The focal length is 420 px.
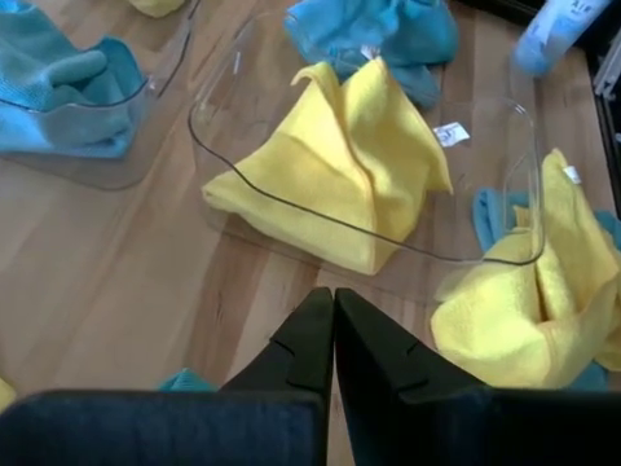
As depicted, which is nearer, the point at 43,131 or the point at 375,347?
the point at 375,347

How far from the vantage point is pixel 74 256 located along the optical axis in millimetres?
310

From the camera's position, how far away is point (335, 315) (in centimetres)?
8.7

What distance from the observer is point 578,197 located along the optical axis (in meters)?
0.39

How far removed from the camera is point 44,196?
32.8 cm

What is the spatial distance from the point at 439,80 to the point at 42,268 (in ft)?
1.56

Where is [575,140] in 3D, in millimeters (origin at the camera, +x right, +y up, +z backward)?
(332, 116, -533)

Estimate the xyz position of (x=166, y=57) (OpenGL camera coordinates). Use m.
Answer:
(-0.152, 0.184, -0.435)

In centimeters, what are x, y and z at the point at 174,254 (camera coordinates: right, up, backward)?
(-10.9, -1.7, -33.1)

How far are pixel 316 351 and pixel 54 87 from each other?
33.4 cm

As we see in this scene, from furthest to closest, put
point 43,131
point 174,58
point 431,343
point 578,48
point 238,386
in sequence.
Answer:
point 578,48 > point 174,58 > point 431,343 > point 43,131 > point 238,386

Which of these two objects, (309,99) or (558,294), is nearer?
(558,294)

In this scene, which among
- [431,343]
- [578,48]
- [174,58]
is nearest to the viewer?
[431,343]

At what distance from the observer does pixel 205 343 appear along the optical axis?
30.3 cm

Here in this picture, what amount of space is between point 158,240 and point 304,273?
0.400 ft

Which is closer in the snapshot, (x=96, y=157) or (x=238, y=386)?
(x=238, y=386)

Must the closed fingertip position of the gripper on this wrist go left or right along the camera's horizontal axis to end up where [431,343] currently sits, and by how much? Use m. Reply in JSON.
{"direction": "right", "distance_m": 0.092}

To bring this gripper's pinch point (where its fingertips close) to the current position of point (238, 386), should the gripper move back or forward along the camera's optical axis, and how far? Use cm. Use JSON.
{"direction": "back", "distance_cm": 5.0}

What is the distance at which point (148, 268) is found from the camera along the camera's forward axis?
0.32 metres

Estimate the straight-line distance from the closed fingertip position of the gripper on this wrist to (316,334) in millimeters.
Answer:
34

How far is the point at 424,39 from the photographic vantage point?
0.51 metres

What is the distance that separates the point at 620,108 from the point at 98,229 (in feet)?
2.69

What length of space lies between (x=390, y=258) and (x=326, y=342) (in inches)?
12.30

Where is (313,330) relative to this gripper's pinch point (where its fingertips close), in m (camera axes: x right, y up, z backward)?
(-0.006, 0.002, 0.032)

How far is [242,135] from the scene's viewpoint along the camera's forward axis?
40.8cm

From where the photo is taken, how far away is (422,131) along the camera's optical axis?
1.264 feet

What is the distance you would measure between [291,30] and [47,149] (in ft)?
0.94
